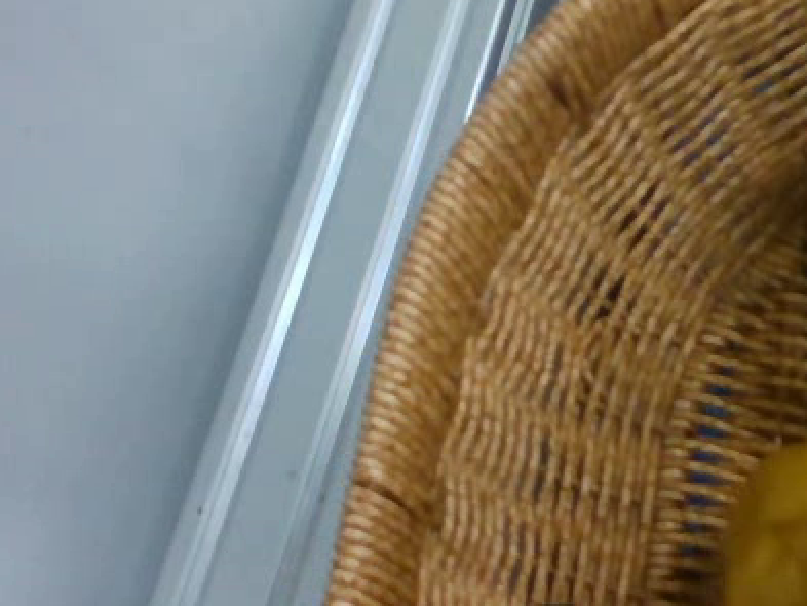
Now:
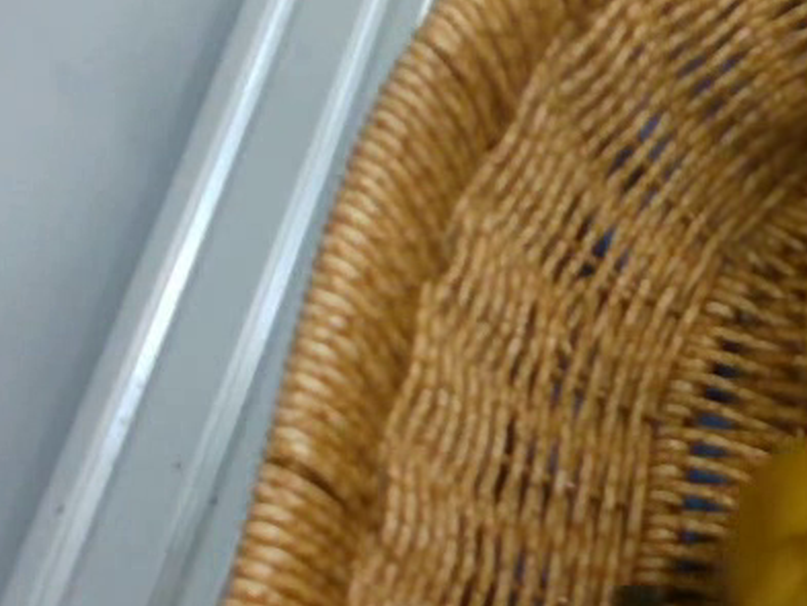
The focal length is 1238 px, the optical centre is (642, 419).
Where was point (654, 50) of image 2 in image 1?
[647, 135]
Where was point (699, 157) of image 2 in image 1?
[692, 214]
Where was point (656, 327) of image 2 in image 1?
[661, 356]
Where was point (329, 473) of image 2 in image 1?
[398, 490]
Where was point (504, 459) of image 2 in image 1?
[540, 468]
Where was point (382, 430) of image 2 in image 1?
[439, 453]
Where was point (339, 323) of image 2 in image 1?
[401, 377]
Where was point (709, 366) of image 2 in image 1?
[705, 387]
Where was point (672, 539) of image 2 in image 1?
[677, 529]
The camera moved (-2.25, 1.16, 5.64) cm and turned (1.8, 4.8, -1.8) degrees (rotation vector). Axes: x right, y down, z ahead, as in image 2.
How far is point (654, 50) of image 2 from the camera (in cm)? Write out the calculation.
Match in image 1: (647, 135)
Lens distortion: small
Without the rotation = (647, 135) rotated by (-1.8, -4.8, 1.8) degrees = (552, 174)
Parallax in y = 174 − 50 = 124 px
Pixels from centre = 174 − 419 = -245 px
Depth = (focal length × move down − pixels from centre × move ahead) / parallax = (1238 × 1.16 − (-245) × 5.64) / 124 = (1436.08 − (-1381.8)) / 124 = 2817.88 / 124 = 22.7 cm
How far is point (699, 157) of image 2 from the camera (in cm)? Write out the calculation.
Match in image 1: (692, 214)
Lens distortion: small
Without the rotation = (692, 214) rotated by (-1.8, -4.8, 1.8) degrees = (594, 254)
Parallax in x = 594 − 699 = -105 px
Pixels from centre = 594 − 642 = -48 px
Depth = (focal length × move right − pixels from centre × move ahead) / parallax = (1238 × (-2.25) − (-48) × 5.64) / (-105) = (-2785.5 − (-270.72)) / (-105) = -2514.78 / (-105) = 24.0 cm
